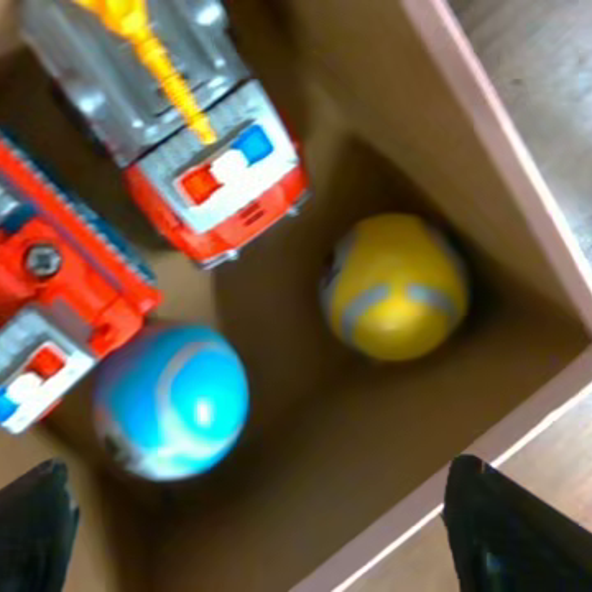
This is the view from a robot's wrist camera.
1. If objects were handed over in order from the top of the image to the bottom, which of the yellow ball at x=397, y=278 or the blue ball at x=170, y=413 would be handed over first? Return JSON.
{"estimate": "the yellow ball"}
2. Suppose the blue ball at x=170, y=413 is centered in the frame; which way should the camera turn to center the yellow ball at x=397, y=278 instead, right or left? Return JSON.
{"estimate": "right"}
3. If the blue ball at x=170, y=413 were pushed sideways toward the image's middle, would it go left or right? Return JSON.
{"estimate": "right"}
